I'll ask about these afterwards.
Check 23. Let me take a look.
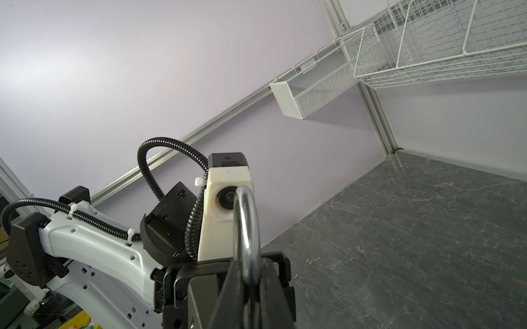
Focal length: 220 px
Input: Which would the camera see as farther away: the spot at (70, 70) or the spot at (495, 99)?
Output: The spot at (70, 70).
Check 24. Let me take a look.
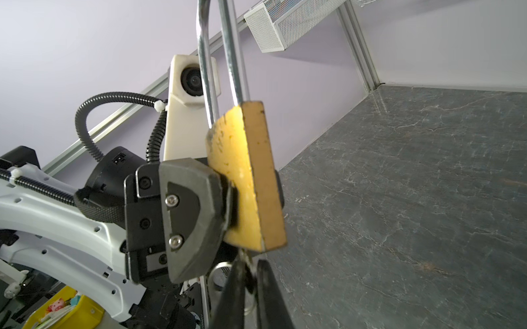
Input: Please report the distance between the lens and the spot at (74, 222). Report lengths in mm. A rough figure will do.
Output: 255 millimetres.
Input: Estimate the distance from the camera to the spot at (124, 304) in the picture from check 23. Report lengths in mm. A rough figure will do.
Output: 375 millimetres.
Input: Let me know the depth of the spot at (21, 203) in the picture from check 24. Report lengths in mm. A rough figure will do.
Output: 247 millimetres.
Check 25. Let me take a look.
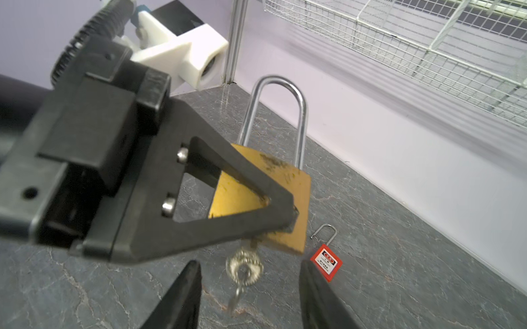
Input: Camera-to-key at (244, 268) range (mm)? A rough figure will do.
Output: 116 millimetres.
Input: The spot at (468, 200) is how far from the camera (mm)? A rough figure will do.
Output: 506 millimetres.
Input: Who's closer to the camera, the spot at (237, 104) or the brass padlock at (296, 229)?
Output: The brass padlock at (296, 229).
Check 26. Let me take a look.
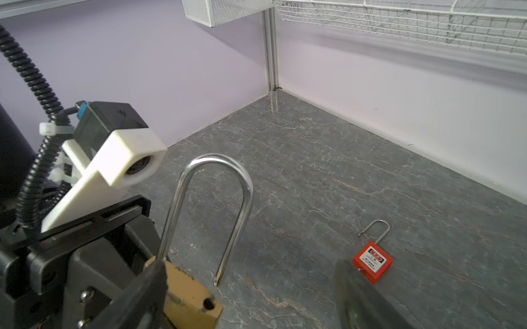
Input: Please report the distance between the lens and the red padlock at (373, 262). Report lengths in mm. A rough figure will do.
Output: 369 millimetres.
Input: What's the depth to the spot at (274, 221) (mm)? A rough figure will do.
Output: 453 millimetres.
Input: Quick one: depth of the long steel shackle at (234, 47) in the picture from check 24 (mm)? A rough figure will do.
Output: 81 millimetres.
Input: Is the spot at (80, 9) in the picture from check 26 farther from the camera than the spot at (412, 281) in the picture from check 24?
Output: Yes.
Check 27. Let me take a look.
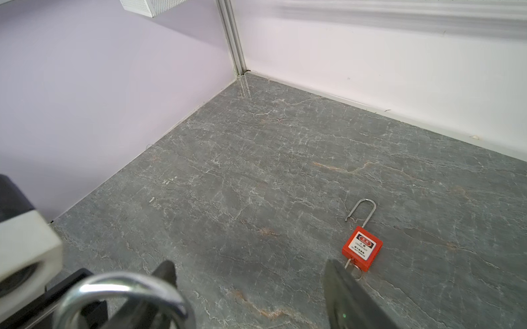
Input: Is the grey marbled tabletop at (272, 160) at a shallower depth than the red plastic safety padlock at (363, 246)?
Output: No.
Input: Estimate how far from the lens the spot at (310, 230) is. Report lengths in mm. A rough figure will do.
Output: 393 millimetres.
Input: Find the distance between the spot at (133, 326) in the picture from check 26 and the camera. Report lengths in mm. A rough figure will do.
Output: 73 millimetres.
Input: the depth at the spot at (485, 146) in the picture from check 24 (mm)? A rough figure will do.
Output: 399 millimetres.
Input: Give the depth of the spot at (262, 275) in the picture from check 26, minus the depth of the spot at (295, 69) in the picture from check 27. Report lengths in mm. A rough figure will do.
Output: -261 millimetres.
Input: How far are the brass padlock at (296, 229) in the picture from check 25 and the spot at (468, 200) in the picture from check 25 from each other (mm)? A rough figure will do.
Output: 558 millimetres.
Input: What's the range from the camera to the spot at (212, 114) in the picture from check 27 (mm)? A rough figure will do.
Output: 650 millimetres.
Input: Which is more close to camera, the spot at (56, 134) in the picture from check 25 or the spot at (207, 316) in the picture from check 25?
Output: The spot at (56, 134) in the picture from check 25.
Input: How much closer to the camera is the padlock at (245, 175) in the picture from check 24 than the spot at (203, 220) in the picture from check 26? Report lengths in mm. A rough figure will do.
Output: 395 millimetres.
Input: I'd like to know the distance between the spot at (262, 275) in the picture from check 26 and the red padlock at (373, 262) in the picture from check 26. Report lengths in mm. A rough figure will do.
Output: 175 millimetres.
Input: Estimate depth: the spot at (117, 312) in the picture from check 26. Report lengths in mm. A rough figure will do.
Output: 65 millimetres.
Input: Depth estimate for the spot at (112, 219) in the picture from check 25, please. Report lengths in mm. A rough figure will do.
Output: 75 millimetres.
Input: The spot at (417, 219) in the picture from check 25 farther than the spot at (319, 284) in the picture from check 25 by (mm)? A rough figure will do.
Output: 453 millimetres.
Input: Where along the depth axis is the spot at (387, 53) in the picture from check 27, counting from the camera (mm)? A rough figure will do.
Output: 467 millimetres.
